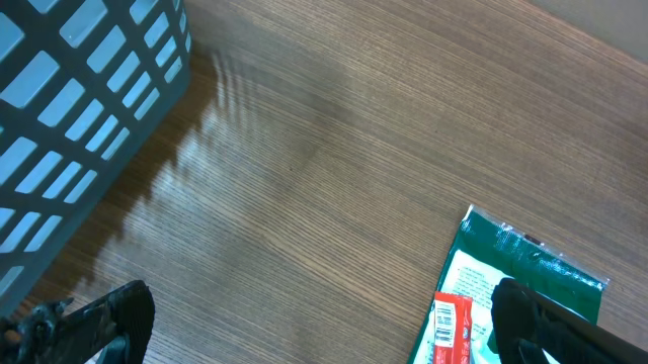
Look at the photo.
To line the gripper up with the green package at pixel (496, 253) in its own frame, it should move 154 mm right and 114 mm down.
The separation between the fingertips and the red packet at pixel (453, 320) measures 224 mm.
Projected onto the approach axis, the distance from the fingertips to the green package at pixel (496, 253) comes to 165 mm.
